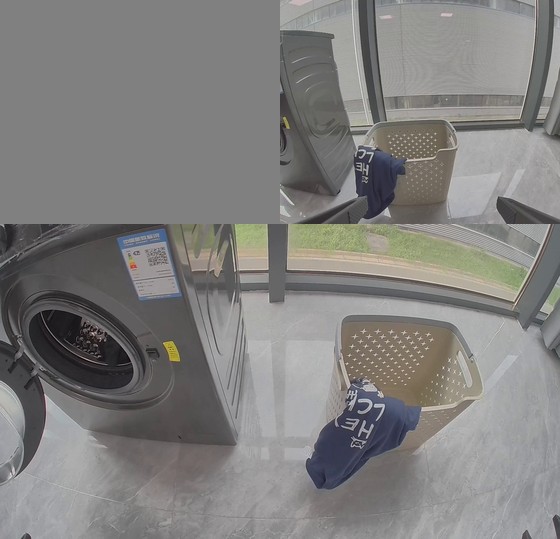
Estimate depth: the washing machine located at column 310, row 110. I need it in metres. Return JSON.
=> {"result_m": 0.542}
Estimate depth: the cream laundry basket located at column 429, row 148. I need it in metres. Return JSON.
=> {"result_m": 0.744}
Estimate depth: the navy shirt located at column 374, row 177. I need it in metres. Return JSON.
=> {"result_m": 0.438}
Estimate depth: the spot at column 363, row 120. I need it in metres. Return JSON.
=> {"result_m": 1.334}
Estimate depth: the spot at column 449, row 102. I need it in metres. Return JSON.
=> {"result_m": 1.296}
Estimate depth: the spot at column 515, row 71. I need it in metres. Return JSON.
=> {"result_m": 1.162}
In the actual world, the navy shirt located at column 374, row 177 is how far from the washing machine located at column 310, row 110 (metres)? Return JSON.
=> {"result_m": 0.425}
